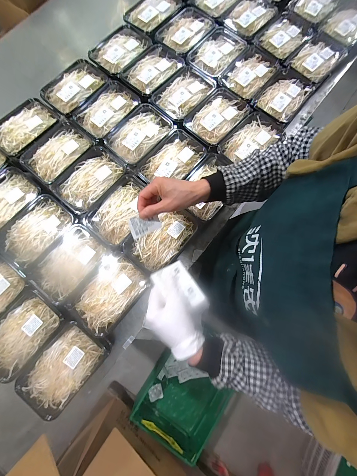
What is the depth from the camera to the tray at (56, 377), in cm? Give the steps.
Opposite edges: (106, 342), (42, 419)
Actual size across the view ≈ 22.8 cm
Size in pixels = sqrt((106 - 42)^2 + (419 - 342)^2) = 100 px
Focal length ≈ 200 px
Depth = focal length * actual size / size in pixels = 200 * 22.8 / 100 = 45.6 cm
